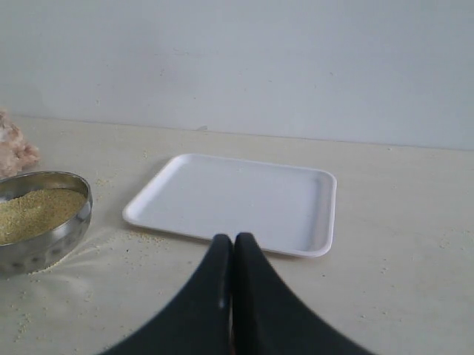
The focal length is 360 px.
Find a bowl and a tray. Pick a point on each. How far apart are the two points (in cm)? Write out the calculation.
Bowl: pixel (33, 254), depth ≈ 35.5 cm
Tray: pixel (201, 196), depth ≈ 52.2 cm
Offset in the image plane ≈ 15.2 cm
Depth offset = 52.2 - 35.5 = 16.7 cm
Total distance = sqrt(offset in the image plane^2 + depth offset^2) = sqrt(15.2^2 + 16.7^2) = 22.6 cm
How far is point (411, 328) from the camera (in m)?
0.332
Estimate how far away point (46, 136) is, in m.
0.717
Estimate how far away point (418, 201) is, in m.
0.507
